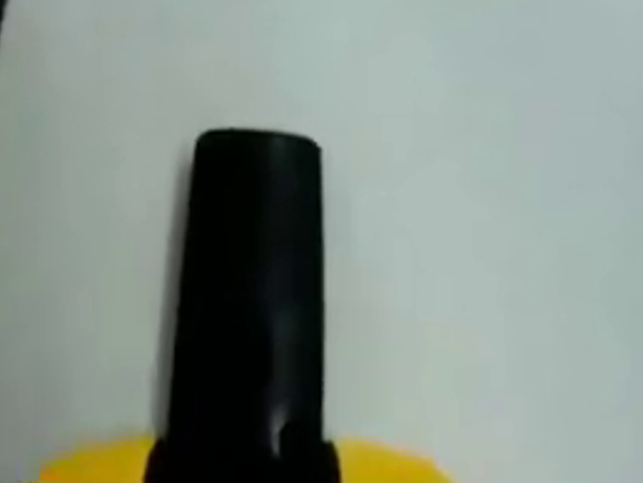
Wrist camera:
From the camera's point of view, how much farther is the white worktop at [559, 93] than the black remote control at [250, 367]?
8.0 centimetres.
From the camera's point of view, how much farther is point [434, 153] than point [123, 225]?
2.7 centimetres.
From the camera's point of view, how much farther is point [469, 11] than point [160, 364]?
7.0 centimetres.
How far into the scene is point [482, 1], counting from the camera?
20.8 centimetres.
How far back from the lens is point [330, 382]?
14.0 centimetres.
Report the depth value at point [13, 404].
12.1 centimetres.
